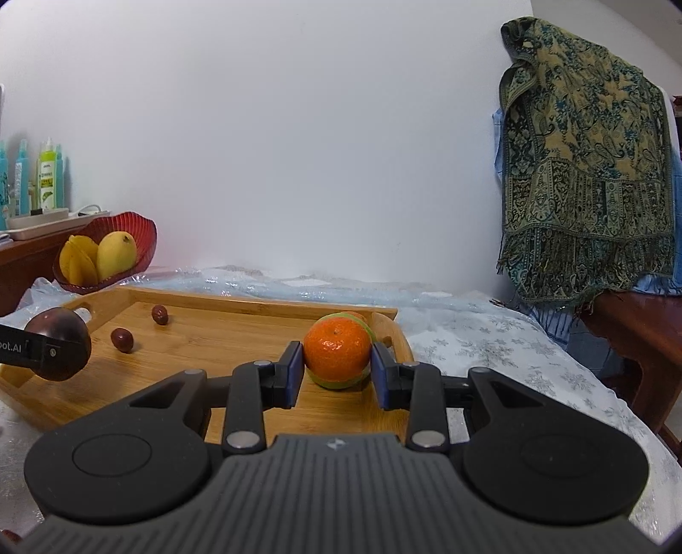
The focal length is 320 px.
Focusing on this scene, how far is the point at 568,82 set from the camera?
451mm

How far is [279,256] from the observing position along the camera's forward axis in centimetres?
68.3

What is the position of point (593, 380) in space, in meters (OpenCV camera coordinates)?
(0.303, 0.128, 0.269)

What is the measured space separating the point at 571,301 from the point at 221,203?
30.12 inches

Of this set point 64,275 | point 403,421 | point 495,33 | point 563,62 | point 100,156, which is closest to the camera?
point 403,421

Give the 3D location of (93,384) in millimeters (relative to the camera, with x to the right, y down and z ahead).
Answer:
(-208, 96, 198)

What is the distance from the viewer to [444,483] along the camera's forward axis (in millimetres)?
43

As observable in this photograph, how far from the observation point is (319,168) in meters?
0.63

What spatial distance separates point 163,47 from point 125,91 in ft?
0.49

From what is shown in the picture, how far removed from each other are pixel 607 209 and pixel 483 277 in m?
0.34

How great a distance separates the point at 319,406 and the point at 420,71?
0.66 metres

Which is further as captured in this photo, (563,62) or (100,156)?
(100,156)

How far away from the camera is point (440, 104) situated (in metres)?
0.58

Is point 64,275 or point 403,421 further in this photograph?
point 64,275

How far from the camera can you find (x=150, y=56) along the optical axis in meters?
0.55

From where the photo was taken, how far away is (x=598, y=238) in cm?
49.8

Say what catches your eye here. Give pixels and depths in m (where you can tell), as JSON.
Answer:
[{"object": "orange mandarin", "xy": [337, 351]}, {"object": "green fruit", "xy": [341, 384]}, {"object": "patterned shawl", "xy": [588, 170], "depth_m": 0.497}]

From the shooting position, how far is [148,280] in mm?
429
